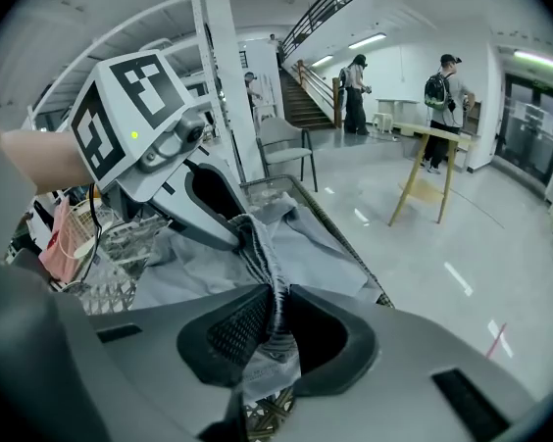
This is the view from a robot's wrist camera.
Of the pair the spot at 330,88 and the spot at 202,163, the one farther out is the spot at 330,88.
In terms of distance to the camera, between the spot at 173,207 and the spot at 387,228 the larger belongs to the spot at 387,228.
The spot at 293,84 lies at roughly 382.7 cm from the camera.
